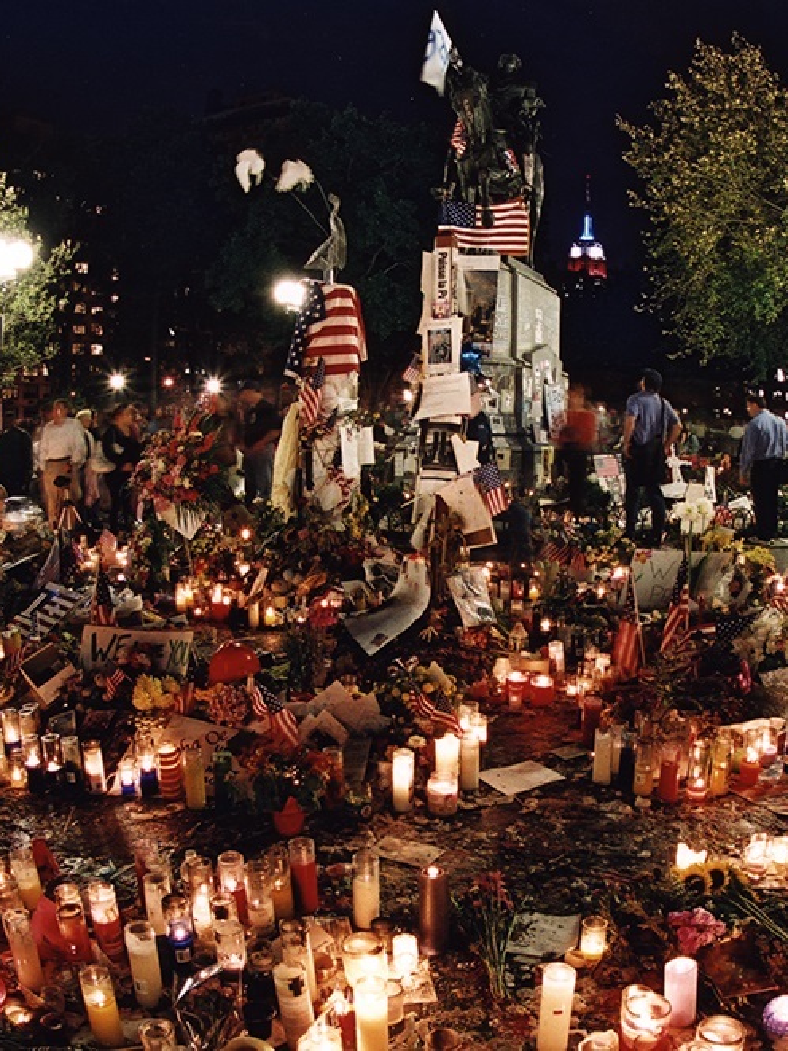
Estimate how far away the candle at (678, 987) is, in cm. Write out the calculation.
Edges: (681, 955), (678, 1027)
Physical span ≈ 30.2 cm
Span in pixels = √((681 - 678)² + (1027 - 955)²) = 72 px
Focal length ≈ 1130 px
Depth = focal length · physical span / span in pixels = 1130 · 30.2 / 72 = 474.0 cm
